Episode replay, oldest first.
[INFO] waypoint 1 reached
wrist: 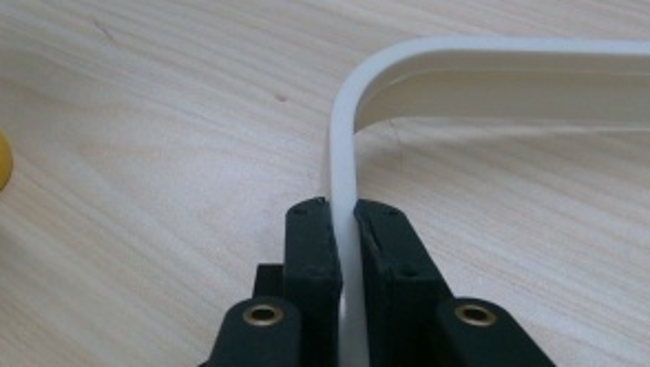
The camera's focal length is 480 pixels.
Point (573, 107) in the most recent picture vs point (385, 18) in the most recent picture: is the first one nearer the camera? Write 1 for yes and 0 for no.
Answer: 1
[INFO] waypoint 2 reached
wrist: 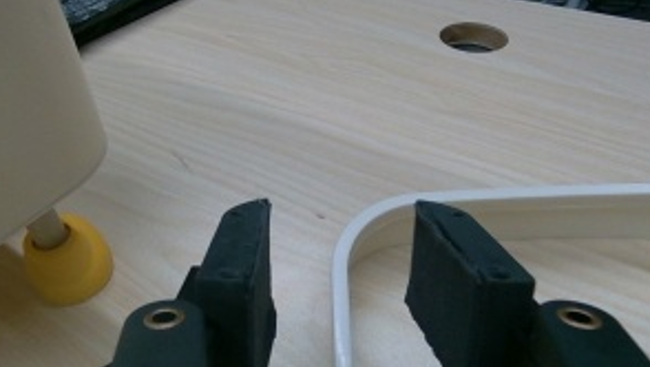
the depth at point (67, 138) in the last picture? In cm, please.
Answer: 13.9 cm.
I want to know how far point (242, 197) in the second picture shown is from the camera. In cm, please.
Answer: 24.5 cm.
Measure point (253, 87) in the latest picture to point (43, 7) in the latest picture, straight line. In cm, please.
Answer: 20.3 cm.
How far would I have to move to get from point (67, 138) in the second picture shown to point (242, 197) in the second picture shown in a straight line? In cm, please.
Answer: 11.3 cm.
